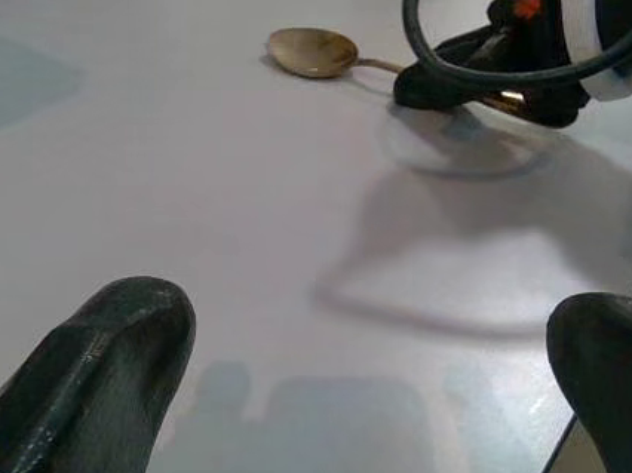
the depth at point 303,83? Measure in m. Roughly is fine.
0.34
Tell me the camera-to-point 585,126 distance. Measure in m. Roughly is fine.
0.30
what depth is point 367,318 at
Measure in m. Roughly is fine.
0.21
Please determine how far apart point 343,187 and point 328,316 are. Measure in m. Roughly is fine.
0.08
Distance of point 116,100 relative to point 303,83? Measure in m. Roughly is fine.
0.10
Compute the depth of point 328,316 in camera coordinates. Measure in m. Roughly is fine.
0.21
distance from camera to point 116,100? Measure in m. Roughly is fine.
0.34
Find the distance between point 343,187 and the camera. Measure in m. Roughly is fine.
0.27
